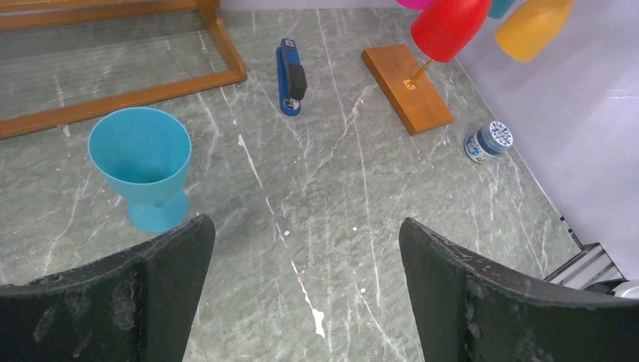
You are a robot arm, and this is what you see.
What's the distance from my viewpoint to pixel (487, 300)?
7.2 centimeters
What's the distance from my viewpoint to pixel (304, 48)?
65.4 centimeters
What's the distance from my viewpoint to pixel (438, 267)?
10.1 centimeters
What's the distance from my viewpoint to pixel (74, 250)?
38.4 centimeters
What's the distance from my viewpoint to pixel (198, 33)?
57.8 centimeters
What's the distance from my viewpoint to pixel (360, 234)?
52.2 centimeters
